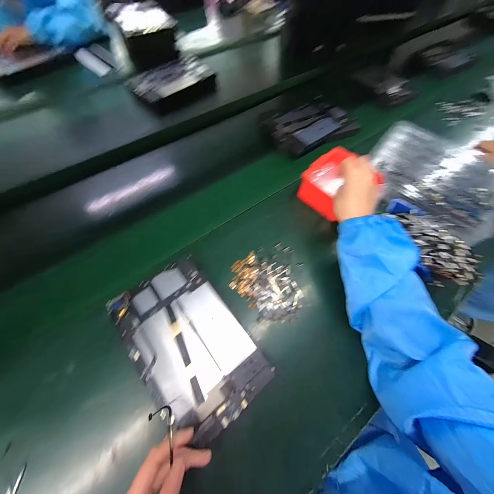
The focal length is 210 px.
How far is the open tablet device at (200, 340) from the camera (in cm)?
31.7
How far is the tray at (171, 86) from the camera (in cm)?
66.9
